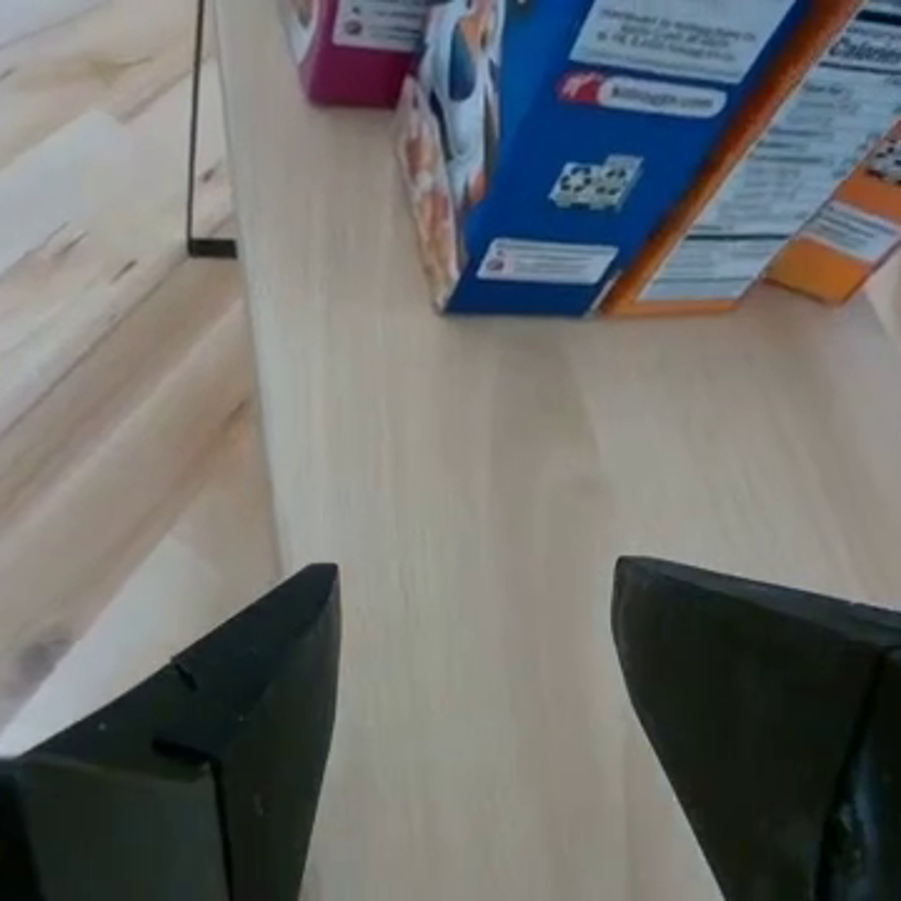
The forward offset of the orange box at (874,48) from the gripper's fingertips along the gripper's axis is 3 inches.
In the wrist camera frame, the gripper points at the orange box at (874,48) by going up.
The left/right gap between the gripper fingers and the orange box at (874,48) measures 3 inches to the right.
